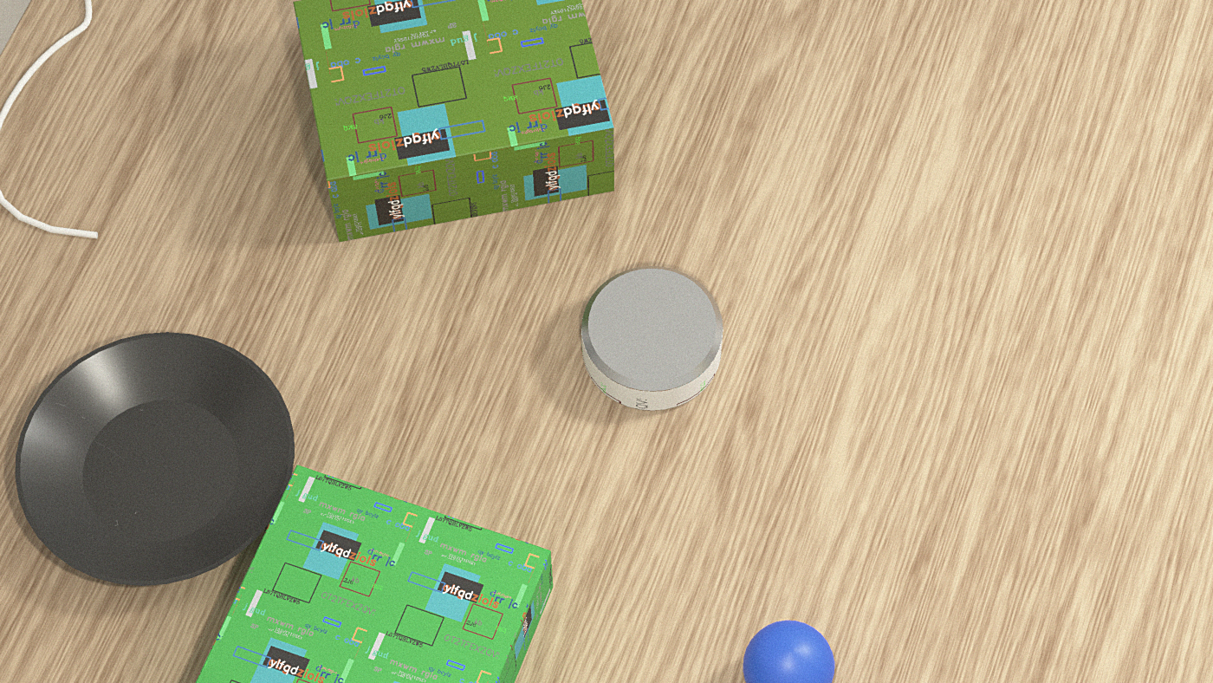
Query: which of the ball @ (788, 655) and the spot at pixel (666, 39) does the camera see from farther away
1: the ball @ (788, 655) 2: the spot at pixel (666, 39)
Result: 2
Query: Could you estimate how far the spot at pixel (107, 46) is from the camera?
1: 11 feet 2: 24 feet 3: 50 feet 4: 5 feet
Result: 4
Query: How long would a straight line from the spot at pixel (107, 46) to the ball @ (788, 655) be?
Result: 2 feet
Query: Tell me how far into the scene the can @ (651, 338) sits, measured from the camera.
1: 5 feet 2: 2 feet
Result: 1
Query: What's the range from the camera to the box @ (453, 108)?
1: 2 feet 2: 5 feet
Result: 2
